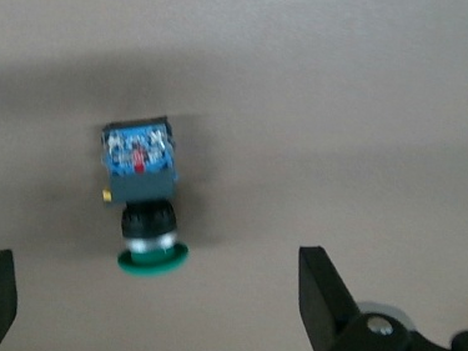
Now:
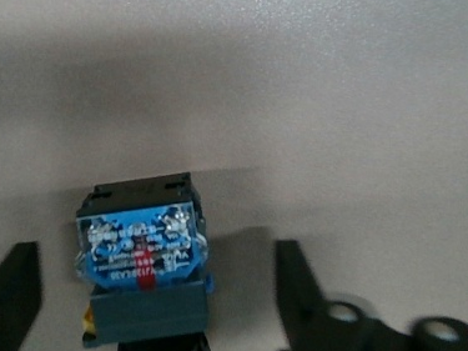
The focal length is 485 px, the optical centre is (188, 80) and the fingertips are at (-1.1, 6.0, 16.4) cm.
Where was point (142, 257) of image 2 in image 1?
[137, 154]
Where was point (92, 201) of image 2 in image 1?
[110, 126]
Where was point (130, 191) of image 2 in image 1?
[132, 122]
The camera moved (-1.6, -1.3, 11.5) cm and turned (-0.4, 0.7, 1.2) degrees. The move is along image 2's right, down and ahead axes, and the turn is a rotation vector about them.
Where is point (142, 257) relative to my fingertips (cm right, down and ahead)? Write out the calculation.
In image 1: (137, 154)
Lens distortion: small
Corrected for the turn = (137, 154) rotated by (0.4, -0.7, -1.2) degrees = (133, 152)
Disparity in y = 152 - 257 = -105 px
Pixels from centre = 152 - 80 = 72 px
Depth = (focal length * move down - pixels from centre * move ahead) / disparity = (485 * (-1.3) - 72 * 11.5) / (-105) = (-630.5 - 828) / (-105) = -1458.5 / (-105) = 13.9 cm
Right of the camera = (x - centre x) * depth / focal length = (142 - 188) * 13.9 / 485 = -1.3 cm
Down from the camera = (y - centre y) * depth / focal length = (257 - 80) * 13.9 / 485 = 5.1 cm
Offset = (right, down, depth) - fingertips = (-1.3, 5.1, 13.9) - (-1.1, 6.0, 16.4) = (-0.2, -0.9, -2.5) cm
Between the fingers? maybe
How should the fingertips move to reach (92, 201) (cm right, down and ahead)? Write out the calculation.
In image 1: (110, 126)
Lens distortion: small
Corrected for the turn = (110, 126) rotated by (0.4, -0.7, -1.2) degrees = (105, 124)
Disparity in y = 124 - 201 = -77 px
Pixels from centre = 124 - 80 = 44 px
Depth = (focal length * move down - pixels from centre * move ahead) / disparity = (485 * (-1.3) - 44 * 11.5) / (-77) = (-630.5 - 506) / (-77) = -1136.5 / (-77) = 14.8 cm
Right of the camera = (x - centre x) * depth / focal length = (92 - 188) * 14.8 / 485 = -2.9 cm
Down from the camera = (y - centre y) * depth / focal length = (201 - 80) * 14.8 / 485 = 3.7 cm
Offset = (right, down, depth) - fingertips = (-2.9, 3.7, 14.8) - (-1.1, 6.0, 16.4) = (-1.8, -2.3, -1.6) cm
Between the fingers? no
